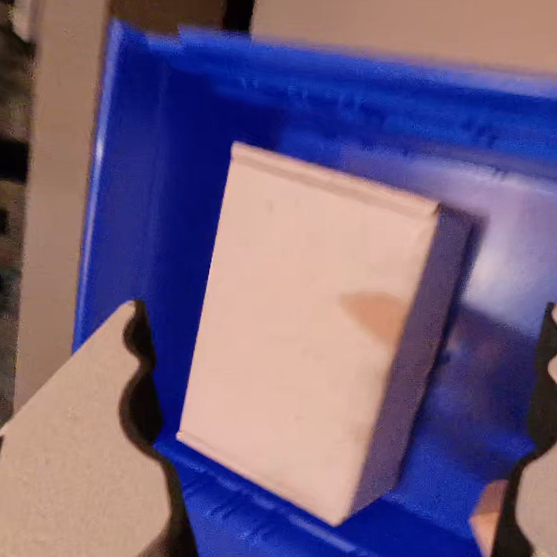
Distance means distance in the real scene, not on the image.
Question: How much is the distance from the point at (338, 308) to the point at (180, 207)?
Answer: They're about 10.0 cm apart.

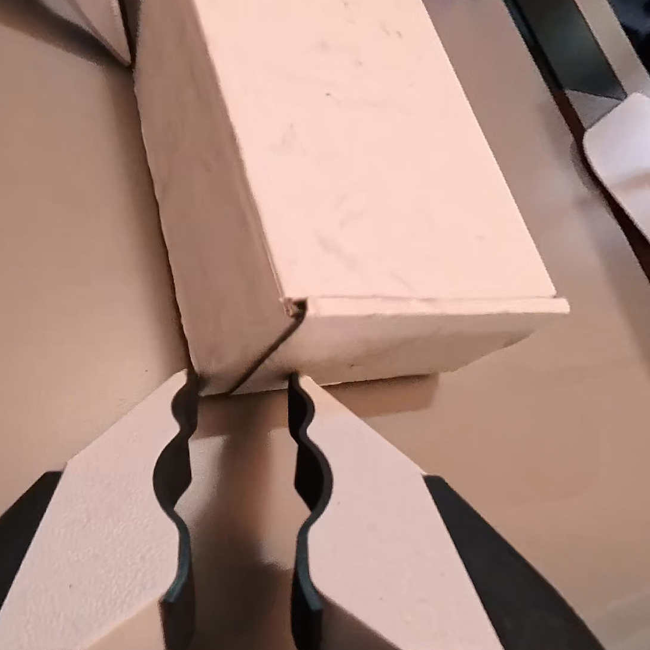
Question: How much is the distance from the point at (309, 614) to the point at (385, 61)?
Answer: They're about 18.3 cm apart.

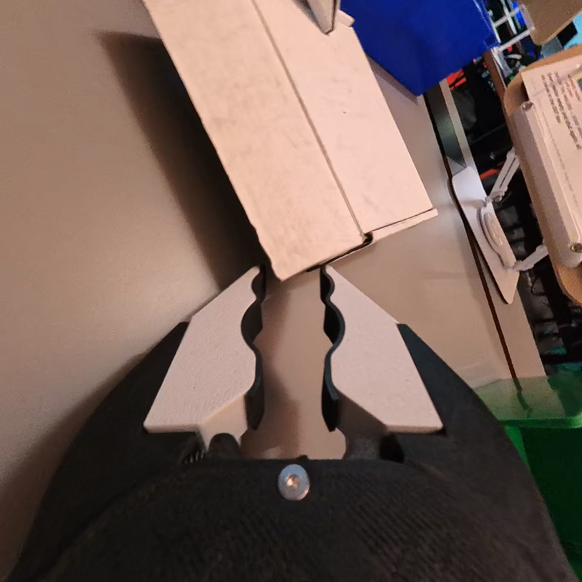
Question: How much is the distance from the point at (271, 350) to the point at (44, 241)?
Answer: They're about 10.8 cm apart.

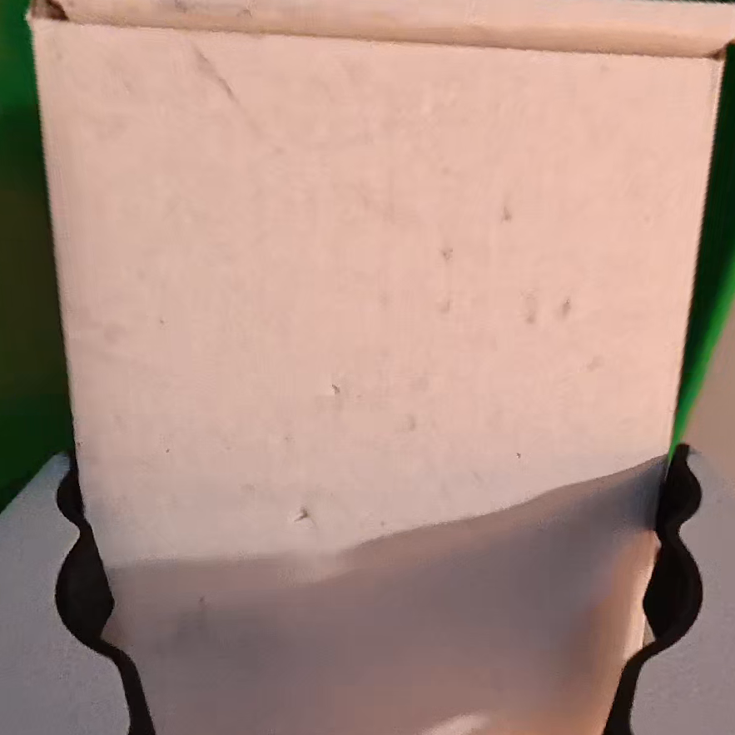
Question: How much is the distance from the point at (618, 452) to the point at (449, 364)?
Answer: They're about 3.6 cm apart.

